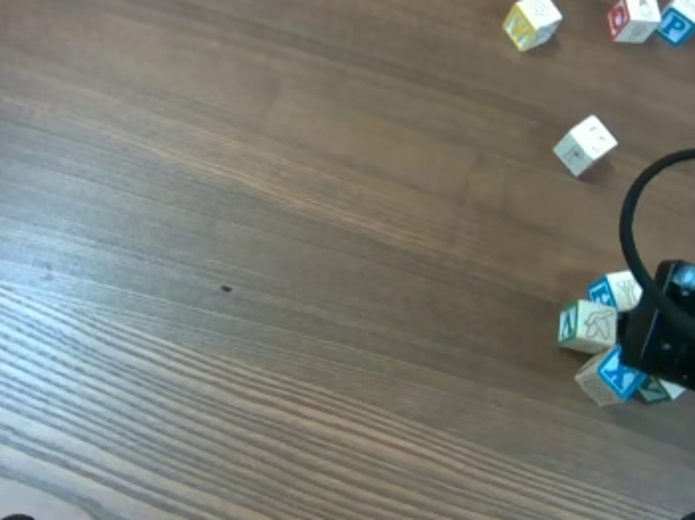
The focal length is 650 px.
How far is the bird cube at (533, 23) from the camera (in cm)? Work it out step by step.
Actual size ≈ 3.8 cm
Endpoints: (522, 0), (543, 43)
Size in the image = √((543 − 522)² + (43 − 0)²) = 48 px
Distance = focal length × actual size / size in the image = 650 × 3.8 / 48 = 51.5 cm
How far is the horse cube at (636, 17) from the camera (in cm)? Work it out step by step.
Actual size ≈ 4.2 cm
Endpoints: (608, 17), (660, 17)
Size in the image = 660 − 608 = 52 px
Distance = focal length × actual size / size in the image = 650 × 4.2 / 52 = 52.5 cm
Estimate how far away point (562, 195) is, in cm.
51.4
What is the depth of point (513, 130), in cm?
52.3
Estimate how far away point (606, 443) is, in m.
0.463
